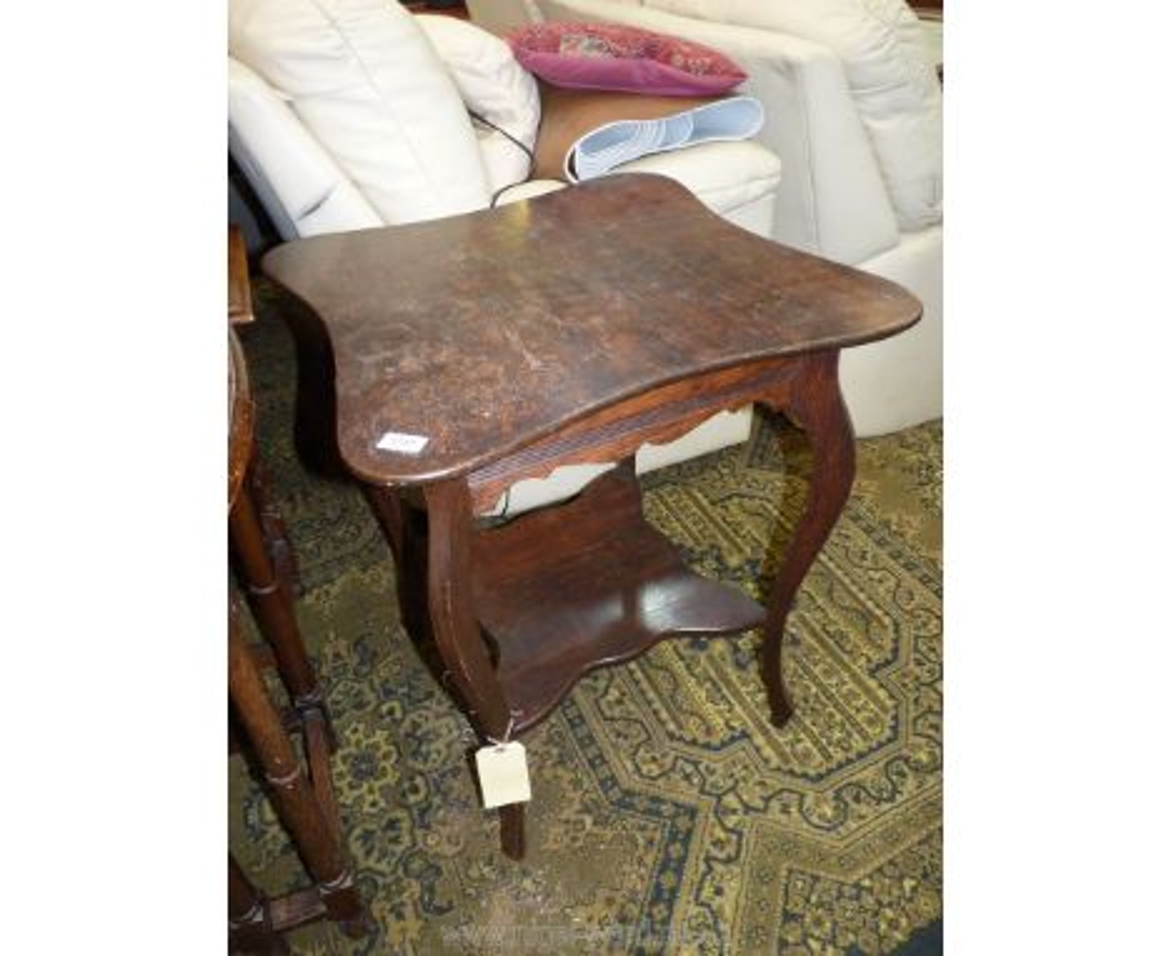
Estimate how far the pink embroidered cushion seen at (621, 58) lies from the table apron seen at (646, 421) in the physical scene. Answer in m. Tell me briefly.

roughly 0.99 m

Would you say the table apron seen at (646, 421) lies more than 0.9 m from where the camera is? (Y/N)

Y

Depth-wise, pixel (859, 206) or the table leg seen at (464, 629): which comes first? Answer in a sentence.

It's the table leg seen at (464, 629).

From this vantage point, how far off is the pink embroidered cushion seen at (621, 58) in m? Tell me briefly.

About 2.11 m.

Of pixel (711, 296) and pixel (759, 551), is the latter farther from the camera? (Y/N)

Y

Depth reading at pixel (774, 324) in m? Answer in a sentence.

It's roughly 1.42 m from the lens.

